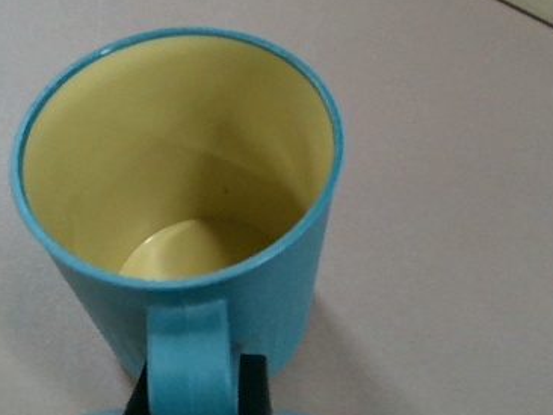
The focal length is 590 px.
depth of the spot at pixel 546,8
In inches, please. 12 inches
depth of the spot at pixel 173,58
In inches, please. 7 inches
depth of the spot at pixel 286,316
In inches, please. 6 inches
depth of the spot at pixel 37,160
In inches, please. 6 inches
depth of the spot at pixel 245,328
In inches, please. 6 inches
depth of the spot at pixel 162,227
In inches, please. 9 inches
